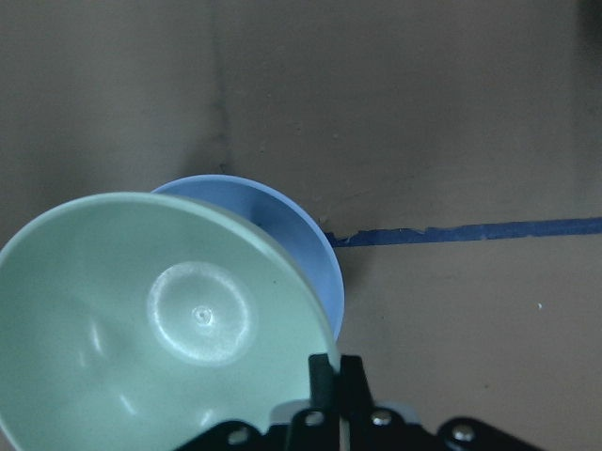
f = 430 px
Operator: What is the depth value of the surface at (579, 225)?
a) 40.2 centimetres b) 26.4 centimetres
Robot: b
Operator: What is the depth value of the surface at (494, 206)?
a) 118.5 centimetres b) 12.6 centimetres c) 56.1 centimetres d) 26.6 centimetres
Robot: d
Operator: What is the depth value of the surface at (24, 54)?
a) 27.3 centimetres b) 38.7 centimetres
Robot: a
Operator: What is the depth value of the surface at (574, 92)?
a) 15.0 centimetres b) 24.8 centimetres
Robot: b
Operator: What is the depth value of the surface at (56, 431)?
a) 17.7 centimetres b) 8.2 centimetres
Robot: a
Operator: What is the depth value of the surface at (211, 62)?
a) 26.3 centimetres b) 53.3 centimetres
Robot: a
